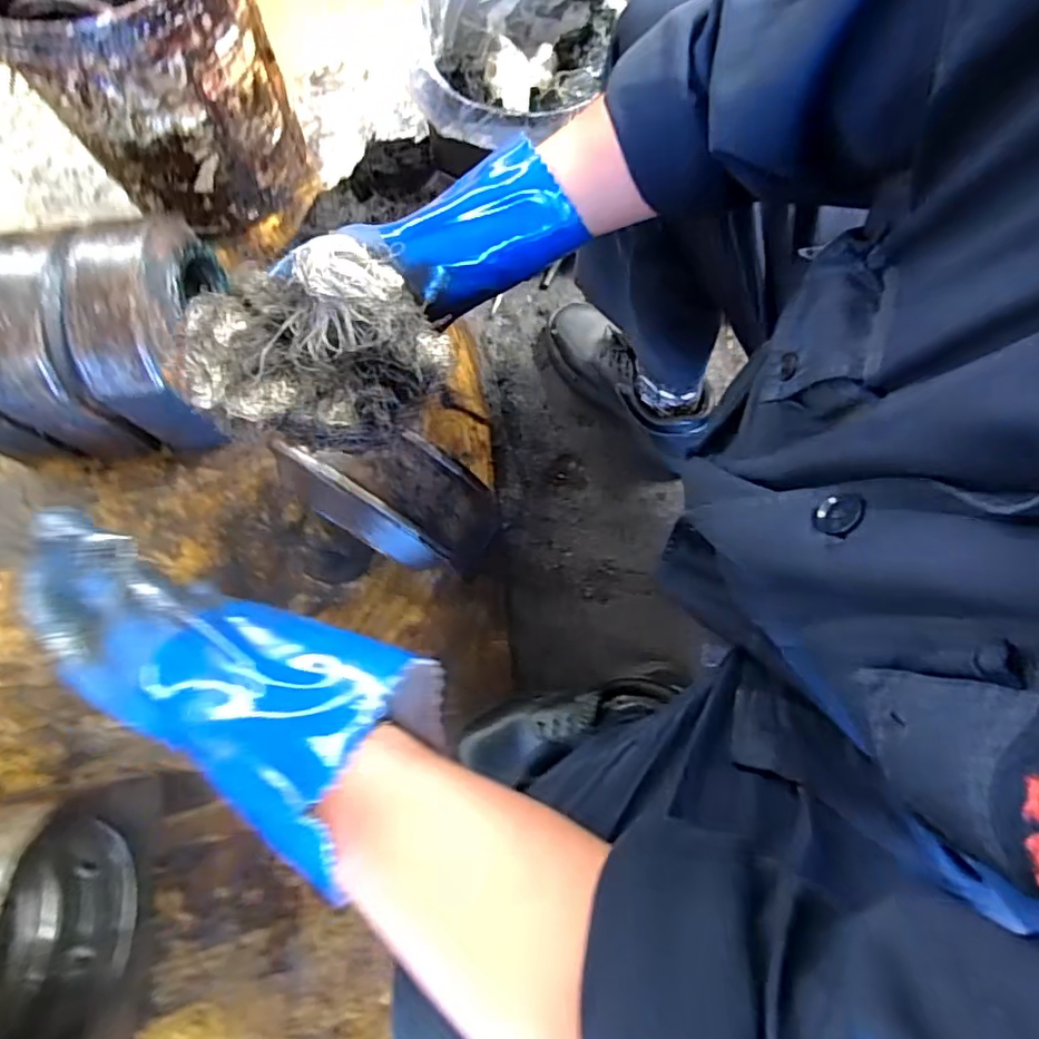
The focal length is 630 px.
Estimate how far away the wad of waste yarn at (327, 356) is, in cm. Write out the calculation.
Opposite edges: (173, 356), (449, 356)
Real size ≈ 16.8 cm
Size in pixels = 449 - 173 = 276 px
Distance from the camera = focal length × real size / size in pixels = 630 × 16.8 / 276 = 38.3 cm
